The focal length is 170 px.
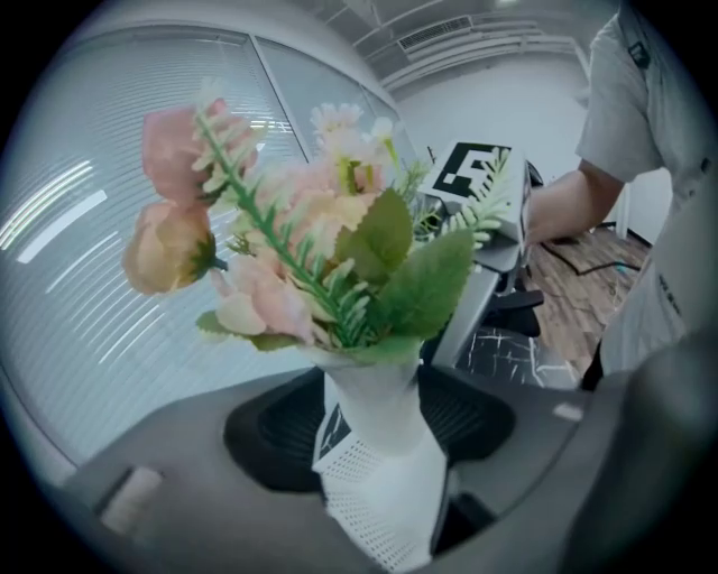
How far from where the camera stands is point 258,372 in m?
0.382

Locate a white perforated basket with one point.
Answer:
[370,482]

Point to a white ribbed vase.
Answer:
(375, 404)

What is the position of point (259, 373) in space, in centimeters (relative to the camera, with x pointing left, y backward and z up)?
(28.3, -38.4, -24.1)

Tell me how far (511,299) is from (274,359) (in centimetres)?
88.7

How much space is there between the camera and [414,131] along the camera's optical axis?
1.826 meters

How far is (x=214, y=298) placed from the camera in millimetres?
323

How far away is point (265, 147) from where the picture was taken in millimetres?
426

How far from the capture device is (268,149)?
1.432 feet

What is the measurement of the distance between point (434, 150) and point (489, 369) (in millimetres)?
2627

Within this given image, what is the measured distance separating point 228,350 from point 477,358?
0.740 metres

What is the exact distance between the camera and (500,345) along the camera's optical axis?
48.1cm

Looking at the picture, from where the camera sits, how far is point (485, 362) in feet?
1.520

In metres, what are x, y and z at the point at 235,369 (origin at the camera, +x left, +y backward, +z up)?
(0.323, -0.335, -0.211)

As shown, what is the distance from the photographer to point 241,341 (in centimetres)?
36.4
